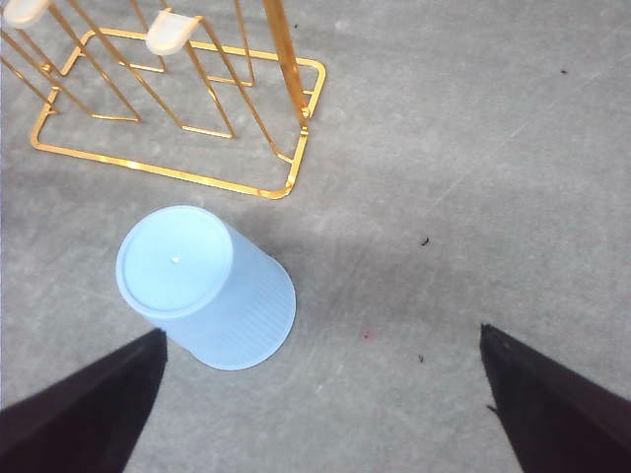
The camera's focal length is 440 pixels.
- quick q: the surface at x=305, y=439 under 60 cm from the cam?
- Yes
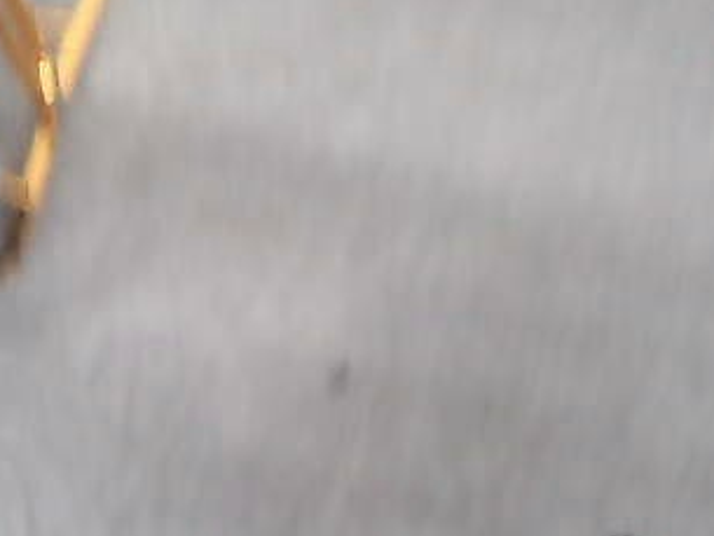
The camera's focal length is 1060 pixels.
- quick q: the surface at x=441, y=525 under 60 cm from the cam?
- Yes
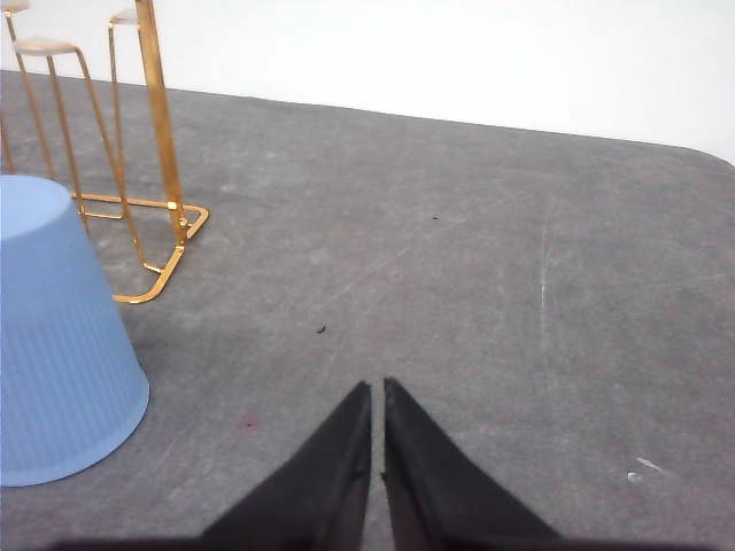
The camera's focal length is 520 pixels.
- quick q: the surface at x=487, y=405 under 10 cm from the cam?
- No
